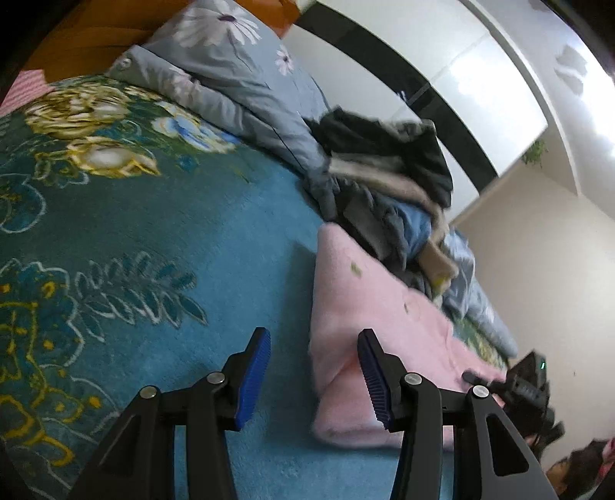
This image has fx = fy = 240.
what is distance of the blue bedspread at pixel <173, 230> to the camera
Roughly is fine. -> 0.18 m
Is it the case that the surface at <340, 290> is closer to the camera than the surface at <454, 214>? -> Yes
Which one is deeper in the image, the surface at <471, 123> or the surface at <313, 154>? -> The surface at <471, 123>
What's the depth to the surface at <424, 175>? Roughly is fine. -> 0.42 m
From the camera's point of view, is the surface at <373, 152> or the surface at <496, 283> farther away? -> The surface at <496, 283>
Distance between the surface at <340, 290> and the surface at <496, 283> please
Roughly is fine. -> 2.84 m
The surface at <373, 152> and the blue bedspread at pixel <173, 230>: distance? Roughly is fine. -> 0.42 m
